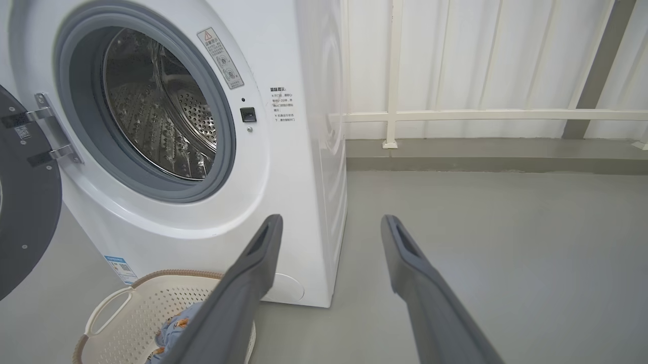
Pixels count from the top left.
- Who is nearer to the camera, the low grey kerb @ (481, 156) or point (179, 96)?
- point (179, 96)
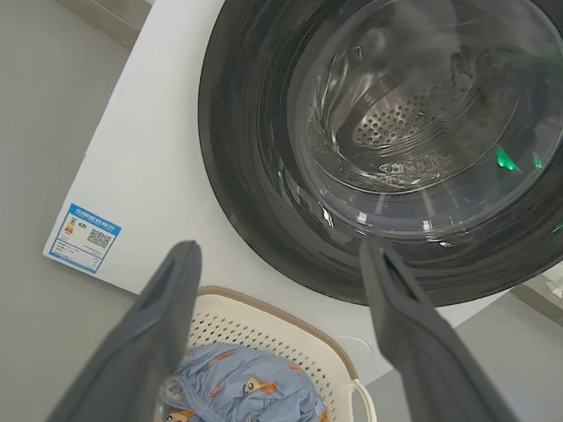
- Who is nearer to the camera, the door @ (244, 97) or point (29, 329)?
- the door @ (244, 97)
